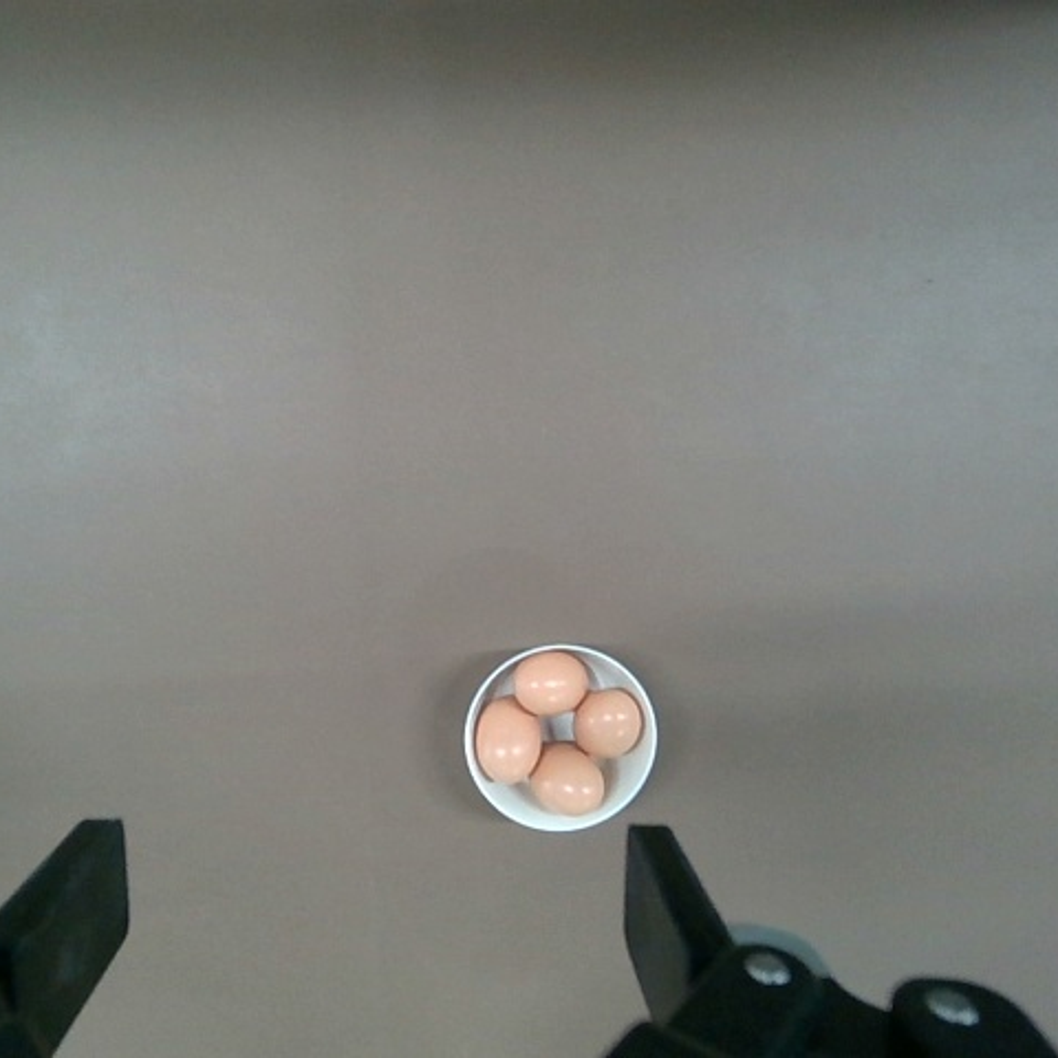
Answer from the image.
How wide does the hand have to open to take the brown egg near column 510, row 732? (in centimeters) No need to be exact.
4 centimeters
